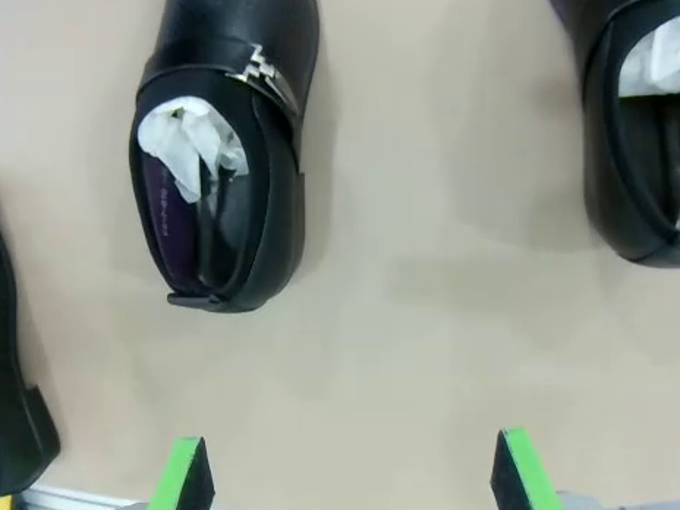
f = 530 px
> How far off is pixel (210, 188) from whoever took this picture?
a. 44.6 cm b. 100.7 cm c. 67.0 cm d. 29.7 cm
d
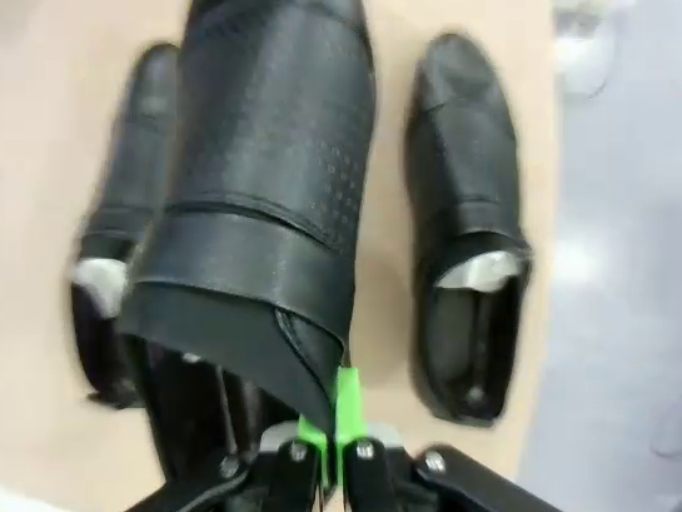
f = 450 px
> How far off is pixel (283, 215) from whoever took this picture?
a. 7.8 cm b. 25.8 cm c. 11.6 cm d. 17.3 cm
c
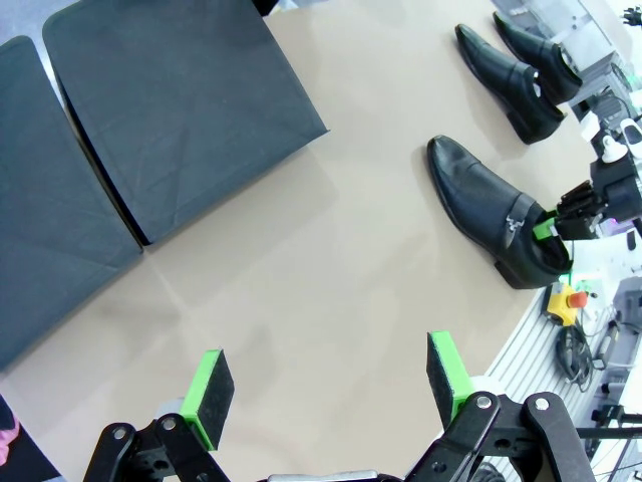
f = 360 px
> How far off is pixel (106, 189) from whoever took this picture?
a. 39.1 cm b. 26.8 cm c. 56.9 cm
b
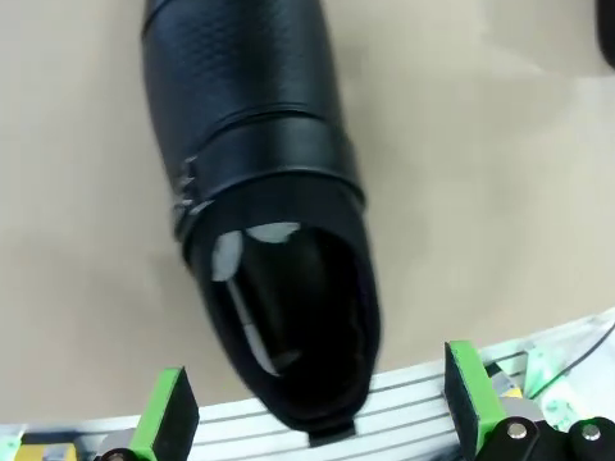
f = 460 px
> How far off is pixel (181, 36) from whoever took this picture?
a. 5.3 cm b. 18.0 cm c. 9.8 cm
b
